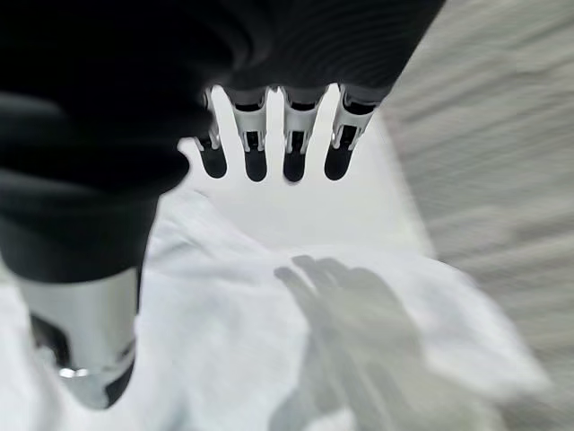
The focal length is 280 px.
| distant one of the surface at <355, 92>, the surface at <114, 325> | the surface at <355, 92> |
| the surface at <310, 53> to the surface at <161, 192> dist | 4.8 cm |
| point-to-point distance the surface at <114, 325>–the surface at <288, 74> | 7.6 cm |
